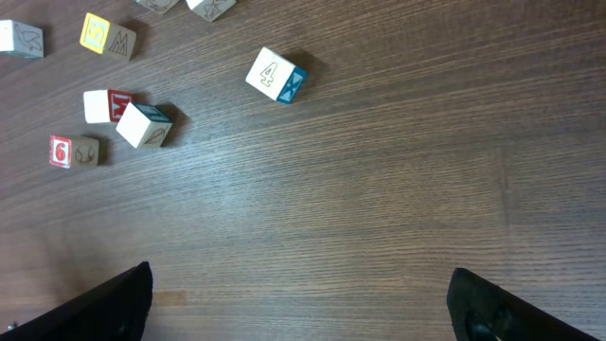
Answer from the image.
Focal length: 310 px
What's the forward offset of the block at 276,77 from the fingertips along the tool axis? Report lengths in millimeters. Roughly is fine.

165 mm

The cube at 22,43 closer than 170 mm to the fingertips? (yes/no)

no

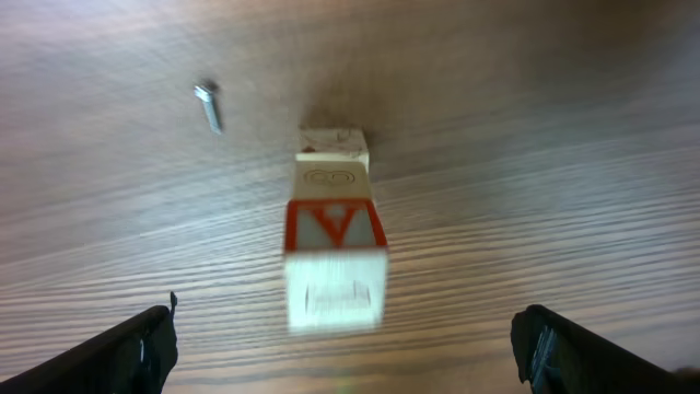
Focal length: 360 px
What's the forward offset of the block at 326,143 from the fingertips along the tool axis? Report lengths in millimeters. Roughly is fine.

79 mm

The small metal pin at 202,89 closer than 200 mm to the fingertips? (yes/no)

yes

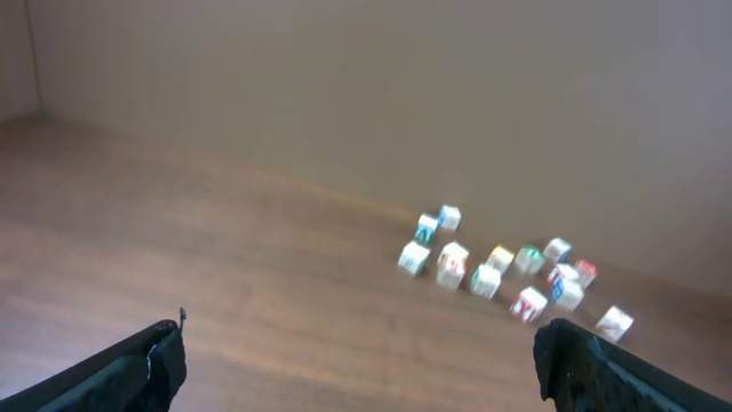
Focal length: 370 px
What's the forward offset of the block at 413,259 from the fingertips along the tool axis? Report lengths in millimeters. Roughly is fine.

367 mm

